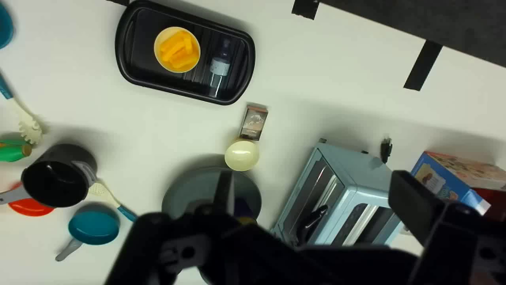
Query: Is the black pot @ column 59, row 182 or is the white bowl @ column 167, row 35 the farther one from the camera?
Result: the black pot
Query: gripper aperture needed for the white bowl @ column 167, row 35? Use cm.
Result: roughly 8.5 centimeters
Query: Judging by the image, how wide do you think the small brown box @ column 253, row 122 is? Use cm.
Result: roughly 4.8 centimeters
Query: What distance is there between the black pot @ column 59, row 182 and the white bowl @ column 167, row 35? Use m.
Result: roughly 0.406 meters
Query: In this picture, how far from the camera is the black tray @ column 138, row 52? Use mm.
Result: roughly 551 millimeters
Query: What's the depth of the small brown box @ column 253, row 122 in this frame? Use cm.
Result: roughly 65.7 centimeters
